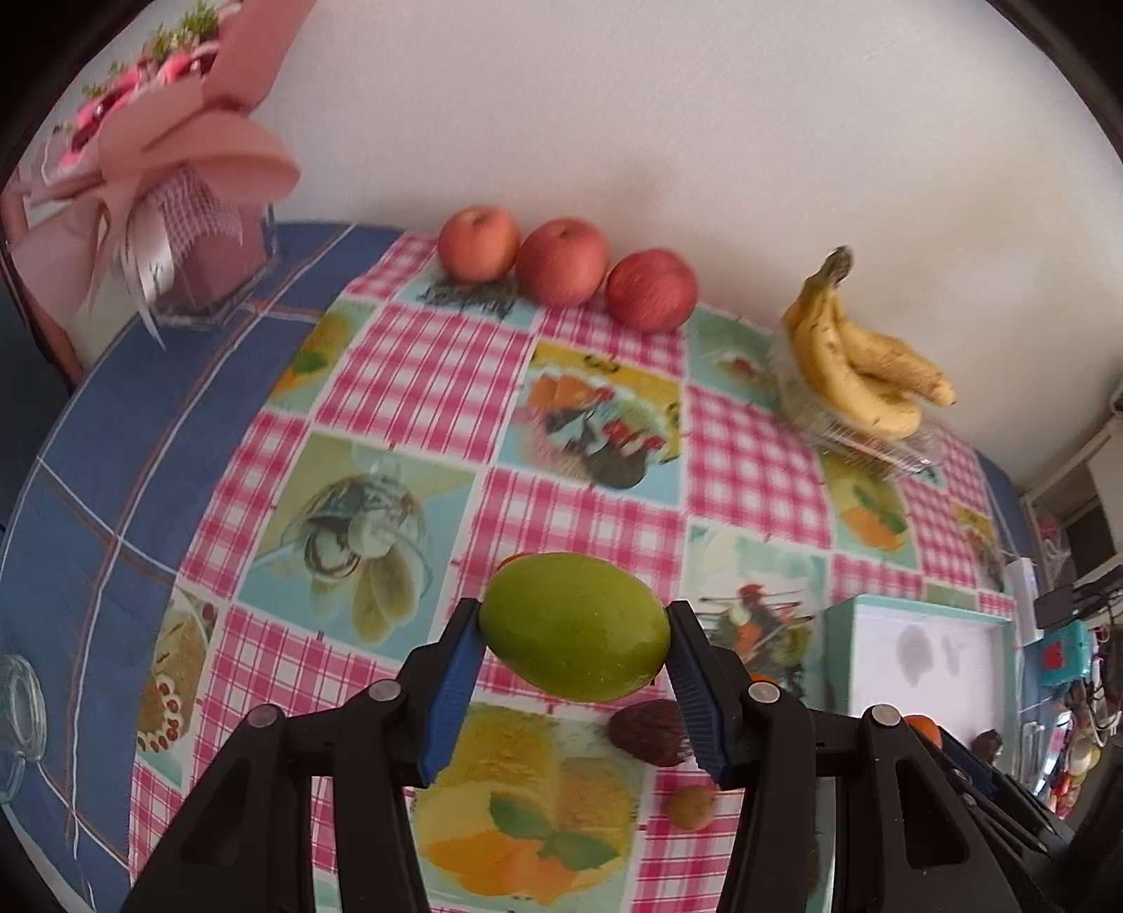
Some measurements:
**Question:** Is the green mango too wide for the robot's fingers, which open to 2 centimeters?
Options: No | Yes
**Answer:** Yes

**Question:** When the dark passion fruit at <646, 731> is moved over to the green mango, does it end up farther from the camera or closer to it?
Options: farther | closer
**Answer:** closer

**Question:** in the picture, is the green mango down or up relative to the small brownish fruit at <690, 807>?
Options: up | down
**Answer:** up

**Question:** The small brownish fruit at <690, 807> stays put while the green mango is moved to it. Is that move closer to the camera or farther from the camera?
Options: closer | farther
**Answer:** farther

